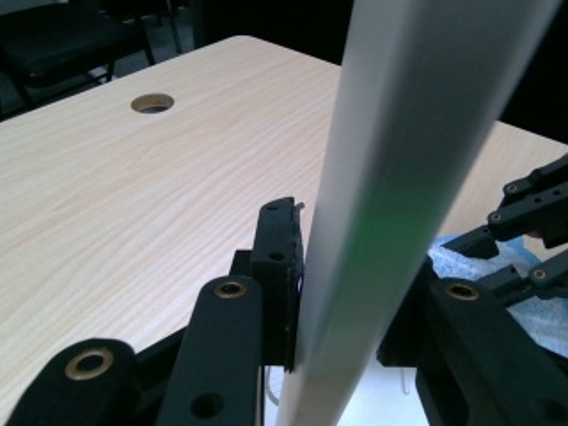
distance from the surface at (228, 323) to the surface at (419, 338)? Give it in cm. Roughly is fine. ~4cm
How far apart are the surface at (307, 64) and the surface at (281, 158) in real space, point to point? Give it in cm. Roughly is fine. ~24cm
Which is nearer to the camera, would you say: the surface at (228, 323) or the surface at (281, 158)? the surface at (228, 323)
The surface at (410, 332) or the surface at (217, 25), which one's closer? the surface at (410, 332)
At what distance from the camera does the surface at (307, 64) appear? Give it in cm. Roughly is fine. ~56cm
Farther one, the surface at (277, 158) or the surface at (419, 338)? the surface at (277, 158)
